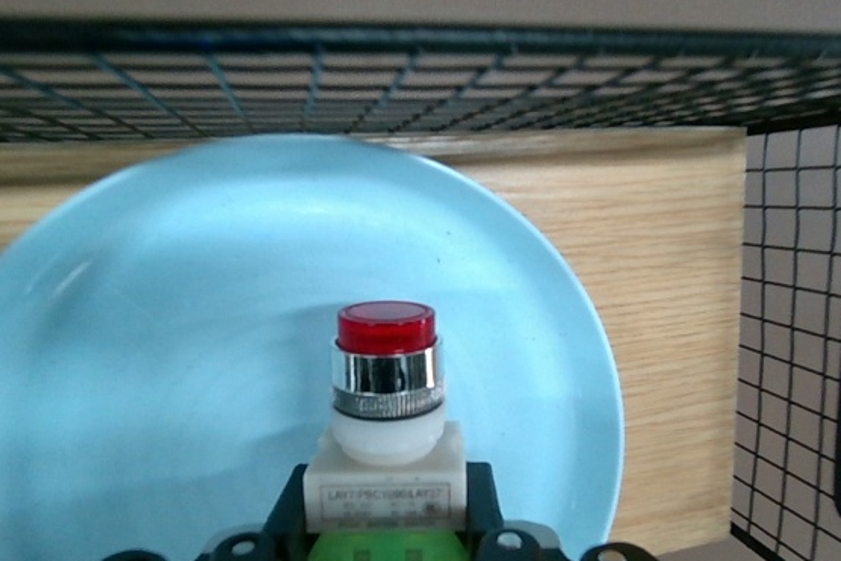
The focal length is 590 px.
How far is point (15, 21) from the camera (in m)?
0.063
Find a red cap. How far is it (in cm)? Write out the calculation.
Position in the image: (372, 328)
Edge pixels: (339, 328), (434, 328)
Apparent size = 434 - 339 = 95 px
Actual size ~ 2.2 cm
Distance = focal length * actual size / apparent size = 590 * 2.2 / 95 = 13.7 cm
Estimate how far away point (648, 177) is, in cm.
19.1
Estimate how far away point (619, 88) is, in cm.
11.3
